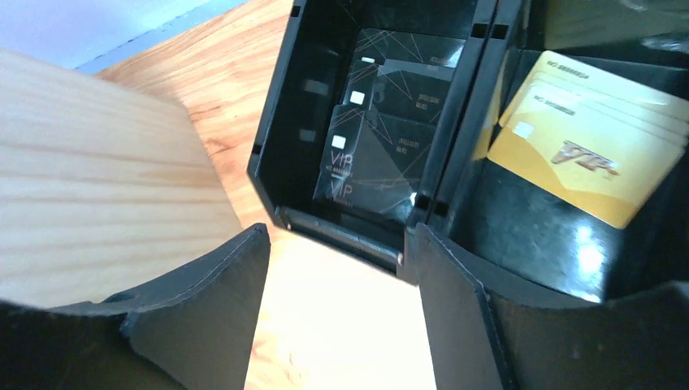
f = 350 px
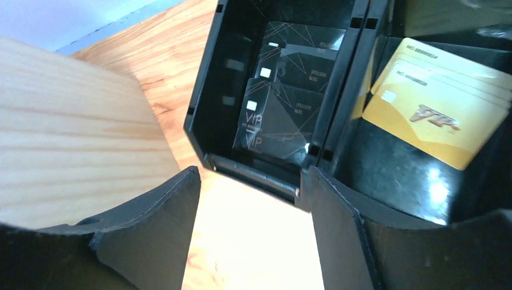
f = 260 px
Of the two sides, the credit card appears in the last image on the right.
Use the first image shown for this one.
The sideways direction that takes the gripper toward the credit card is right.
